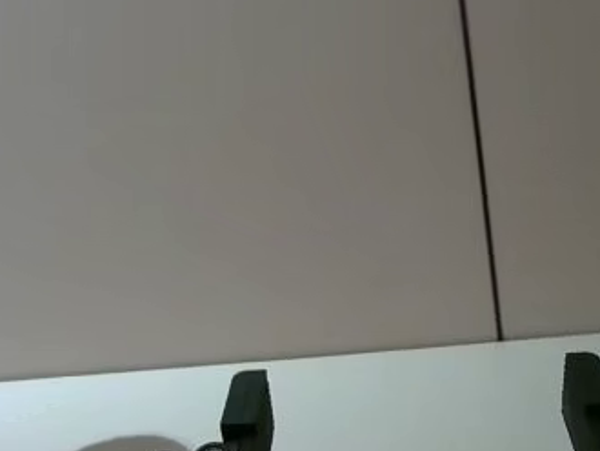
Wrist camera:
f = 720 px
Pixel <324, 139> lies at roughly 486 millimetres from the camera.
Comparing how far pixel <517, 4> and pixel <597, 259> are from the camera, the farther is pixel <597, 259>.
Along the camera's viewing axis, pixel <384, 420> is 487 millimetres out.
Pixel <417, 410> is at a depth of 488 millimetres.
